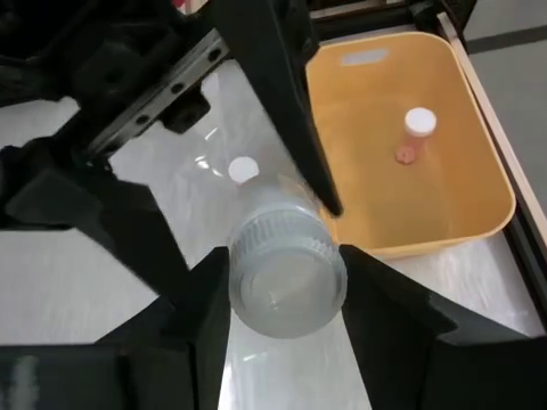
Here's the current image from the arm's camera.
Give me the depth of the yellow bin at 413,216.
~36.1 centimeters

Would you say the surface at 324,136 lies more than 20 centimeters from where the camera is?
yes

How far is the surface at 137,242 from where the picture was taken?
~14.3 centimeters

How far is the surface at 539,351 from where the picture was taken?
~4.3 centimeters

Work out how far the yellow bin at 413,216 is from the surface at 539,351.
~33.4 centimeters

